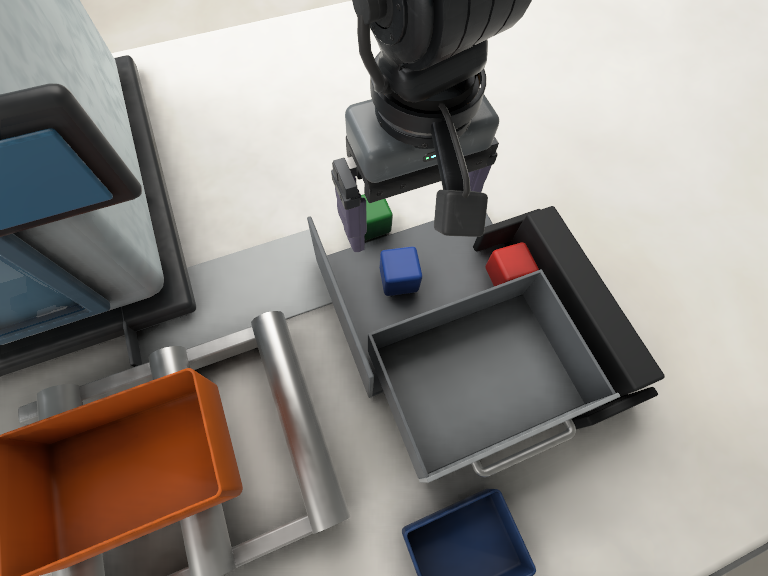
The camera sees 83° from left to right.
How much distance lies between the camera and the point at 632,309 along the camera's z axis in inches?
25.47

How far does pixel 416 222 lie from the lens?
2.278 feet

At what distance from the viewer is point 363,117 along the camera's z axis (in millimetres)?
283

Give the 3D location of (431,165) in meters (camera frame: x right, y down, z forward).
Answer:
(0.033, -0.084, 0.301)

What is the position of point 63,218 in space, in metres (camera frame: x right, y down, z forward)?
(-0.279, -0.061, 0.381)

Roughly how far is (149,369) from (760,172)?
3.348ft

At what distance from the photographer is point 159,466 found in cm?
47.9

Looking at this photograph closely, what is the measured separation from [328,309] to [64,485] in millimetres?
357

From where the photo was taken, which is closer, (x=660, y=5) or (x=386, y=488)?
(x=386, y=488)

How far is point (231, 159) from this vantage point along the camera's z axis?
0.731 meters

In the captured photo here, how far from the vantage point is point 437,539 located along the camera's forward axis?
514 millimetres

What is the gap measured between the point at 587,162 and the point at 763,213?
0.295 metres

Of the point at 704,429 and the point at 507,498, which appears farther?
the point at 704,429

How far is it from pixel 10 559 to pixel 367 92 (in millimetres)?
790

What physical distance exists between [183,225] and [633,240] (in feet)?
2.321

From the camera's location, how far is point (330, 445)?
55.5cm

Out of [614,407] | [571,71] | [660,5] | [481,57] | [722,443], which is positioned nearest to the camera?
[481,57]

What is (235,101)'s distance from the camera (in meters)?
0.784

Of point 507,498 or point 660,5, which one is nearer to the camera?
point 507,498

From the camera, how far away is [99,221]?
443 millimetres

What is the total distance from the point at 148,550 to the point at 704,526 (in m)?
0.661

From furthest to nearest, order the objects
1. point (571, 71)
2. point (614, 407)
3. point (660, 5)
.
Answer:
point (660, 5)
point (571, 71)
point (614, 407)

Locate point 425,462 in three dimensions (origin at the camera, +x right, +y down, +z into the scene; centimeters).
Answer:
(5.0, 21.1, 53.0)
